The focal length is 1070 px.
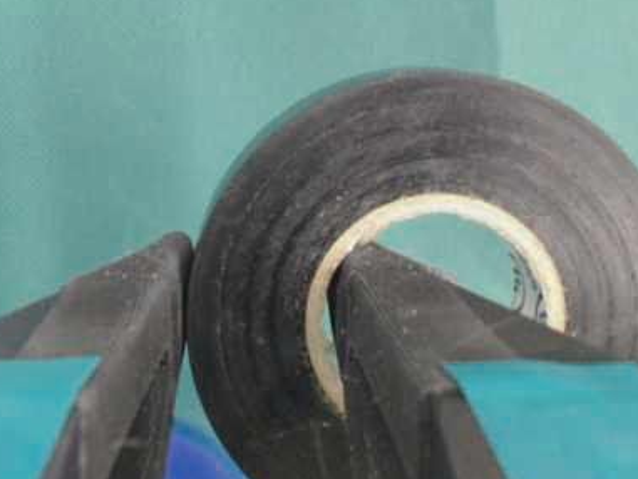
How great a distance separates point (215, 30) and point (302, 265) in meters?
0.134

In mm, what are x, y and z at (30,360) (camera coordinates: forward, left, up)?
(104, 29, -12)

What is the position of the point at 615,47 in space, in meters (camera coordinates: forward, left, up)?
(0.267, -0.072, 0.047)

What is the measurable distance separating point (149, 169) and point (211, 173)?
0.015 m

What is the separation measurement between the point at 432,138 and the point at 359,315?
26mm

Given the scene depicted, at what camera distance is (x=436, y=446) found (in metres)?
0.085

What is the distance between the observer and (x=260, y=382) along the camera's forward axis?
13.9 centimetres

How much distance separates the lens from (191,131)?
0.257m

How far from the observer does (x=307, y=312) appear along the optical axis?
138mm

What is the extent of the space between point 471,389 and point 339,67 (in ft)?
0.595

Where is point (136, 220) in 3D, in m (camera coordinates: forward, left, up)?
(0.256, 0.044, 0.005)

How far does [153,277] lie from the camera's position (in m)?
0.136

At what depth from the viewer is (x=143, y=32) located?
0.255 m

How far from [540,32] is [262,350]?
156 mm

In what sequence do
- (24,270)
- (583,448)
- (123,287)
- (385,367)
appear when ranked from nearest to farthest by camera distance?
(583,448) → (385,367) → (123,287) → (24,270)

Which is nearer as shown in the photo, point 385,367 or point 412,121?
point 385,367

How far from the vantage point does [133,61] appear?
255 millimetres

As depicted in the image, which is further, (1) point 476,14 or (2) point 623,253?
(1) point 476,14

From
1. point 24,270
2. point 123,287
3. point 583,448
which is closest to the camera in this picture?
point 583,448

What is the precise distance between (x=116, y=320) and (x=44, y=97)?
0.149 metres

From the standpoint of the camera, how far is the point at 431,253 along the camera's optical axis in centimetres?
26.4

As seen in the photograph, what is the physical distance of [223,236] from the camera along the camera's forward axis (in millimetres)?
136
